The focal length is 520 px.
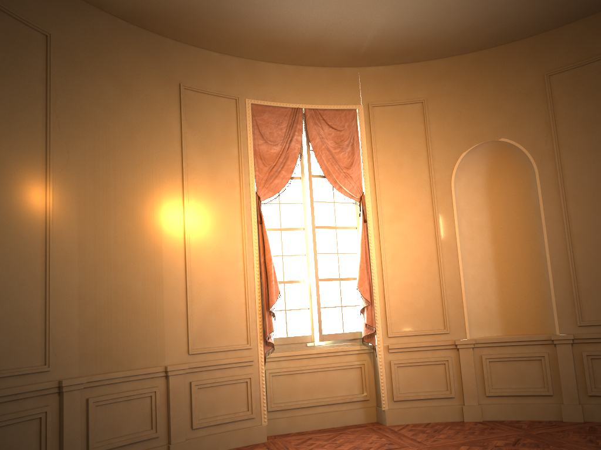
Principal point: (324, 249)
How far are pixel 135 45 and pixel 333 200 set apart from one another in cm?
268

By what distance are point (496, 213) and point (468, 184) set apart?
49 cm

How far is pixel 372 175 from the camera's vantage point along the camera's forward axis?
20.4 ft

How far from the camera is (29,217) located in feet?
13.2

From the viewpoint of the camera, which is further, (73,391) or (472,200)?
(472,200)

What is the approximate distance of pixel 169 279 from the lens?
5.08 metres

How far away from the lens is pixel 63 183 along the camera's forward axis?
171 inches

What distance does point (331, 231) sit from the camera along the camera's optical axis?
6195 mm

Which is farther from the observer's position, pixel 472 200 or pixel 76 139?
pixel 472 200

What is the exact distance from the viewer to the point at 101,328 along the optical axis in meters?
4.49

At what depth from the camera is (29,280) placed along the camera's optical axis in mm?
3977

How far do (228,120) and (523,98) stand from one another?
11.0 ft

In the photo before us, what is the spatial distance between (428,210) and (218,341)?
9.23 ft

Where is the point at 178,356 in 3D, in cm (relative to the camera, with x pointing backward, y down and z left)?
(-503, 104, 141)

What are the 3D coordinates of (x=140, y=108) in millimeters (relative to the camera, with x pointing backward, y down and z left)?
(-5120, -1388, 1810)

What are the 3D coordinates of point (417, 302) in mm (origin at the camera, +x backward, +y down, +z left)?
(-6002, 620, -1073)

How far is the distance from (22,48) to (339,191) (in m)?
3.41

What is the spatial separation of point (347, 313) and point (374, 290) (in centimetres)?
43

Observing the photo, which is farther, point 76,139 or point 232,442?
point 232,442

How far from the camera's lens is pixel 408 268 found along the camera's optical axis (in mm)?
6059

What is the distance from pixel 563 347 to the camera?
5472 millimetres

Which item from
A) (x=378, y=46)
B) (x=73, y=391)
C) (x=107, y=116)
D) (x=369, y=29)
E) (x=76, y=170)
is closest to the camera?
(x=73, y=391)

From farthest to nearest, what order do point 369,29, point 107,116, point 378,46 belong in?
1. point 378,46
2. point 369,29
3. point 107,116
